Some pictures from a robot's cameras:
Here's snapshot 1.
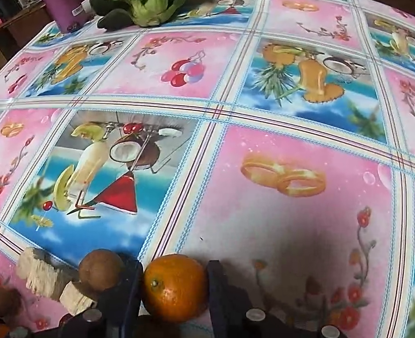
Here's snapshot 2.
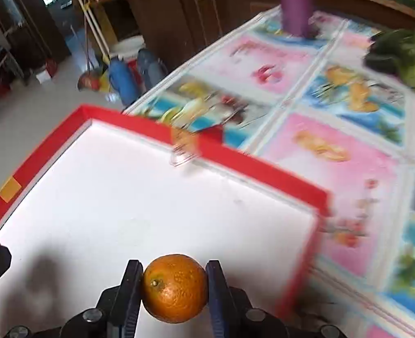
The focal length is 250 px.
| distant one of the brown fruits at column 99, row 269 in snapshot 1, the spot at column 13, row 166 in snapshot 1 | the spot at column 13, row 166 in snapshot 1 |
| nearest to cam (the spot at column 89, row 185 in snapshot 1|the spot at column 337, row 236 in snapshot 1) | the spot at column 337, row 236 in snapshot 1 |
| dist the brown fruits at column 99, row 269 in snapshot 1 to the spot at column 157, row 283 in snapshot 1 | 3.2 centimetres |
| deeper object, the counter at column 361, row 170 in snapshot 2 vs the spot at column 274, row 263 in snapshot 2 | the counter at column 361, row 170 in snapshot 2 |
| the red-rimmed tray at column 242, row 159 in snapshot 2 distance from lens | 18.2 centimetres |
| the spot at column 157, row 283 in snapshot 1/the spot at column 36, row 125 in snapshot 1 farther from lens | the spot at column 36, row 125 in snapshot 1 |
